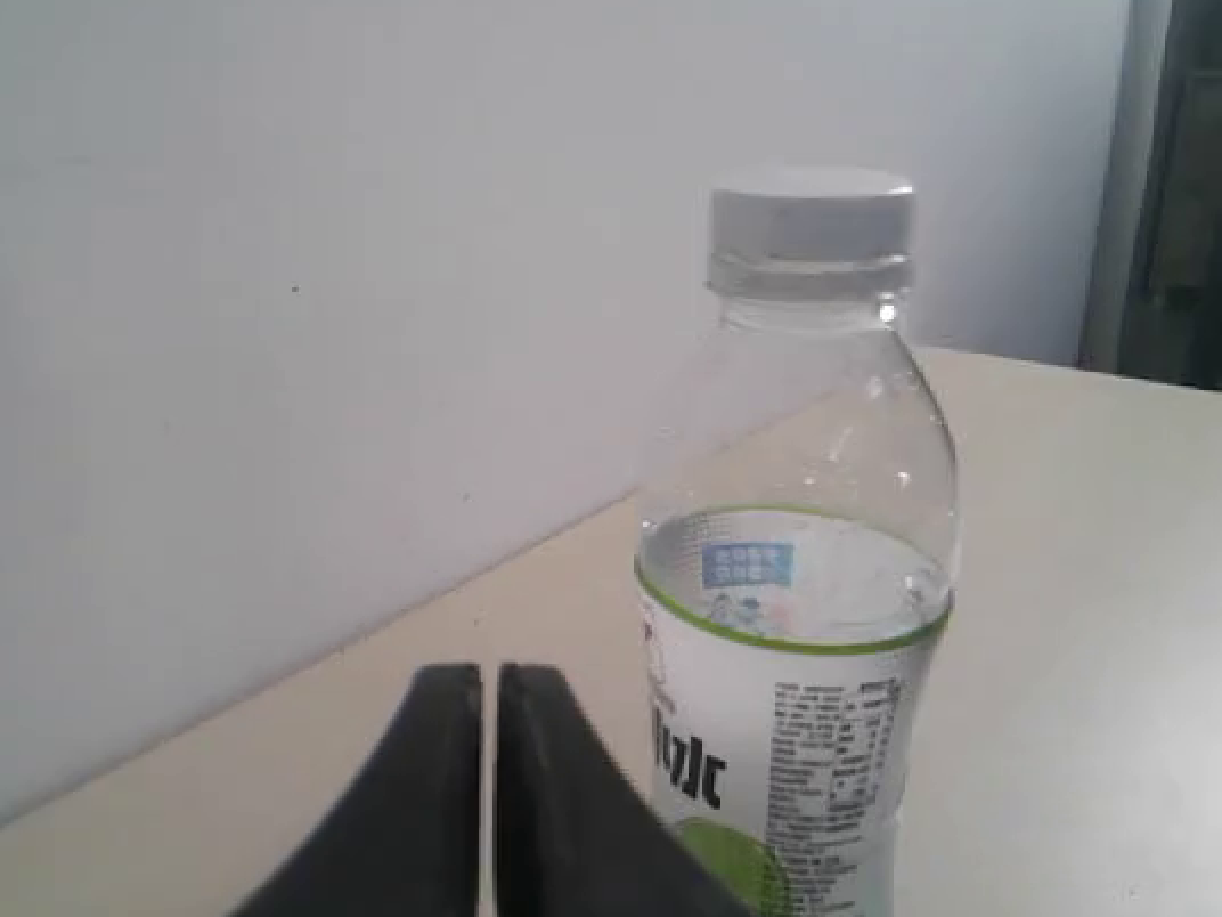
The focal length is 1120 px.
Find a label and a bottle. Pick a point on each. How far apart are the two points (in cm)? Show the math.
Label: at (778, 740), depth ≈ 24.2 cm
Bottle: at (799, 528), depth ≈ 23.4 cm
Difference in the image plane ≈ 4.6 cm
Depth difference = 24.2 - 23.4 = 0.8 cm
Distance = sqrt(difference in the image plane^2 + depth difference^2) = sqrt(4.6^2 + 0.8^2) = 4.7 cm
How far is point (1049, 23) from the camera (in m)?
1.006
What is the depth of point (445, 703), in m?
0.104
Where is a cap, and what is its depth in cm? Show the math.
Pixel: (794, 231)
Edge pixels: (712, 232), (908, 232)
Apparent size = 908 - 712 = 196 px
True size ≈ 3.8 cm
Depth = focal length * true size / apparent size = 1120 * 3.8 / 196 = 21.7 cm
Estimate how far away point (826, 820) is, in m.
0.252
